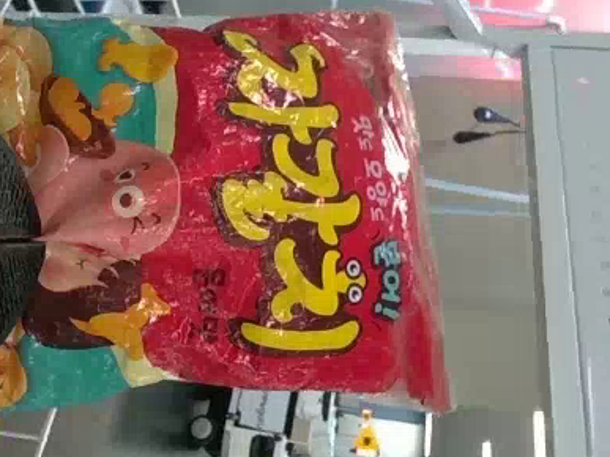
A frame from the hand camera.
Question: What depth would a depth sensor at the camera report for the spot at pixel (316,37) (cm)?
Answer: 24.0

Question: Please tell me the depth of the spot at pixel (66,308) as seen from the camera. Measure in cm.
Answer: 18.6

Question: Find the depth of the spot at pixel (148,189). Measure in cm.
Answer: 18.5

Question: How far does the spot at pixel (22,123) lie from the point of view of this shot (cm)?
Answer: 18.9

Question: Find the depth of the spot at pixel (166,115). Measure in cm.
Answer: 19.6

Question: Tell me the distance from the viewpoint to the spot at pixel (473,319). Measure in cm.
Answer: 147.2

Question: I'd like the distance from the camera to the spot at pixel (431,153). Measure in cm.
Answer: 161.9

